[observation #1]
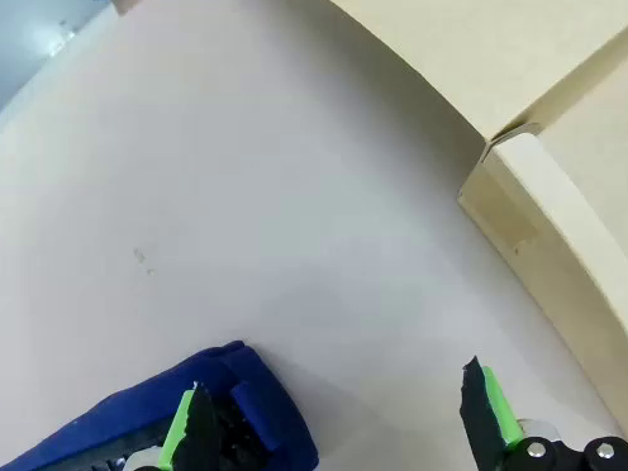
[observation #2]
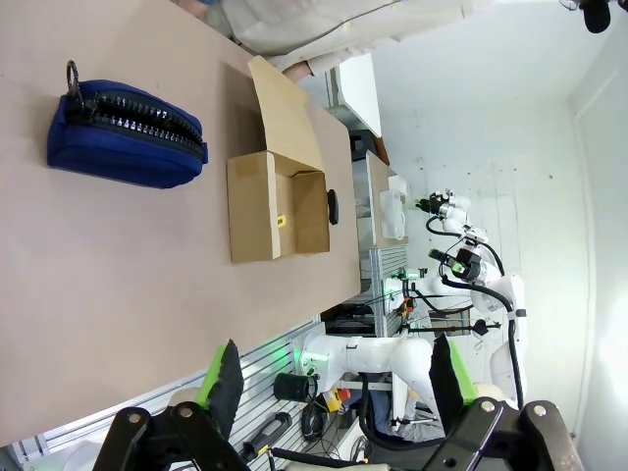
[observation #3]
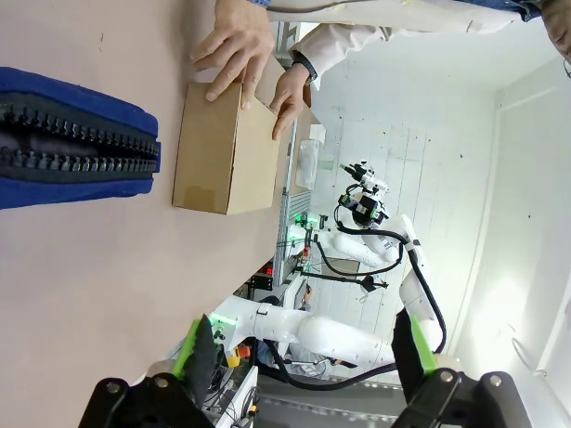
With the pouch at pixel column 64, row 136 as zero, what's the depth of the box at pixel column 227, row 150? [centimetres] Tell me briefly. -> 27.4 centimeters farther.
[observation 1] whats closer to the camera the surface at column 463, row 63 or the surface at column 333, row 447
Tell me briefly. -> The surface at column 463, row 63, I think.
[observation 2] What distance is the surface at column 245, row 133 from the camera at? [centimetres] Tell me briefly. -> 66.3 centimeters or so.
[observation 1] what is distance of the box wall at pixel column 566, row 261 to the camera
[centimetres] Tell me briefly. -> The depth is 16.0 centimeters.
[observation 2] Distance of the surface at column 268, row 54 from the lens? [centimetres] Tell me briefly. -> It's about 76.1 centimeters away.
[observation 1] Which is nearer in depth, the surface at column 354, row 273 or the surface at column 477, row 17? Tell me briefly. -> It's the surface at column 477, row 17.
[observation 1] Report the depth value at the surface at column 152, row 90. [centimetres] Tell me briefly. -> It's about 28.2 centimeters away.
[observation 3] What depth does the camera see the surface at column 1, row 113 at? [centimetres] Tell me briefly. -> About 11.8 centimeters.
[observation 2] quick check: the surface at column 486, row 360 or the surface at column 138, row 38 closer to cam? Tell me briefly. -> The surface at column 138, row 38 is closest.
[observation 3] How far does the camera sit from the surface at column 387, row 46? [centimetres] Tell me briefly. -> 261.4 centimeters.
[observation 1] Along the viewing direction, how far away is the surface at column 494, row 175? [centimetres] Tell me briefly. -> The depth is 17.4 centimeters.
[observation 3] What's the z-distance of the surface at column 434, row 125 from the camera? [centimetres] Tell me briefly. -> Around 314.8 centimeters.
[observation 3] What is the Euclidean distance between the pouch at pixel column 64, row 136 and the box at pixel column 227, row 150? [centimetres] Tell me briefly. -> Best guess: 28.1 centimeters.
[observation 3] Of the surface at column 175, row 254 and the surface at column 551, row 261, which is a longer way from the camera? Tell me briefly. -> The surface at column 551, row 261 is further.
